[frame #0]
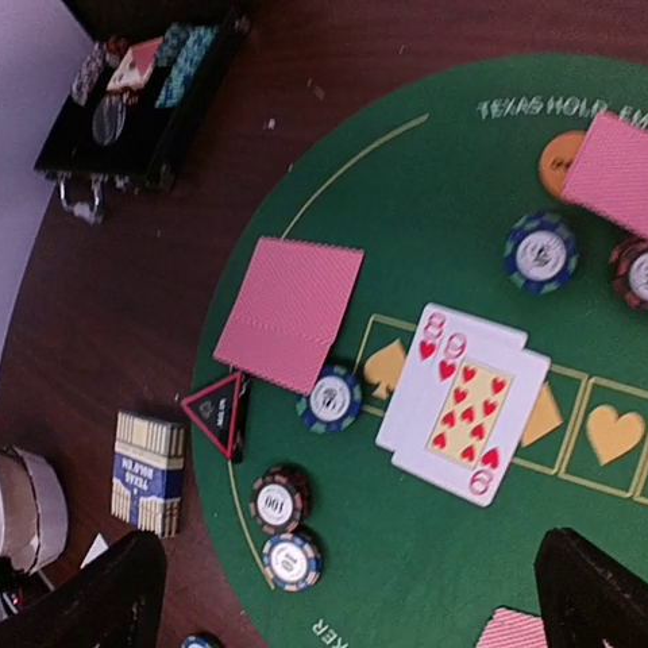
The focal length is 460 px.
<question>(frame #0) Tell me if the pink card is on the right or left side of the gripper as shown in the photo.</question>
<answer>right</answer>
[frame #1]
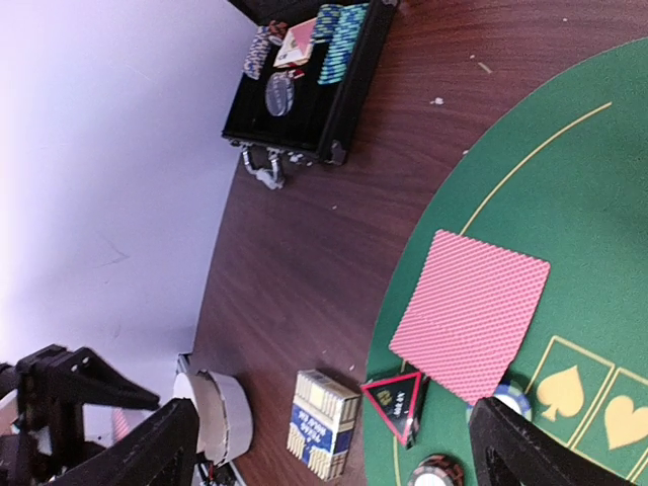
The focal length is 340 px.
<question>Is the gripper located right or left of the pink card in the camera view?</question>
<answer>left</answer>
